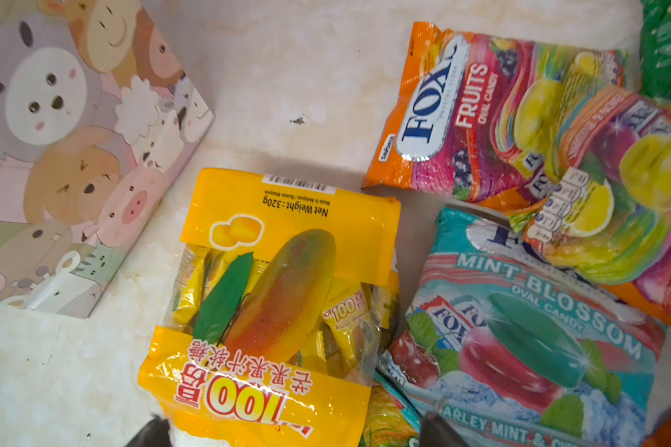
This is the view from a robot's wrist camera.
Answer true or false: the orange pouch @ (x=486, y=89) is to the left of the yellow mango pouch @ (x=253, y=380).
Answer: false
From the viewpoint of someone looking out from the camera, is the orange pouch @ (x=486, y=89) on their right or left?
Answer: right
